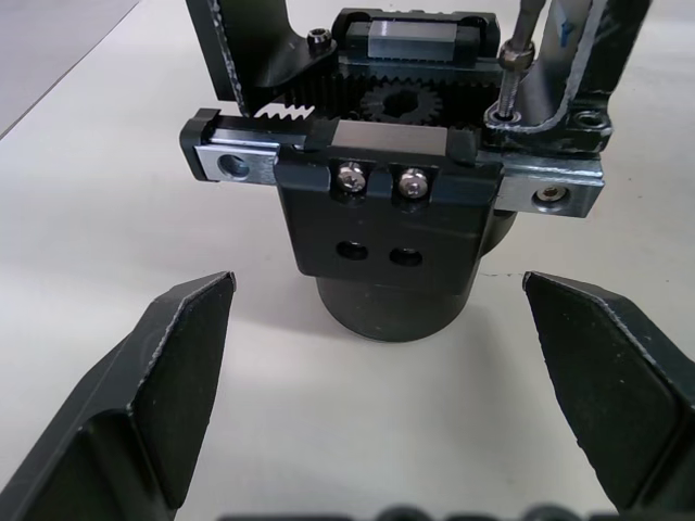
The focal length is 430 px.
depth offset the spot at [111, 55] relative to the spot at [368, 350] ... 118 mm.
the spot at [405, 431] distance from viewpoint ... 98 mm.
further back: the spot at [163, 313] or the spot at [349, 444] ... The spot at [349, 444].
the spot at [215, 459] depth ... 97 mm.
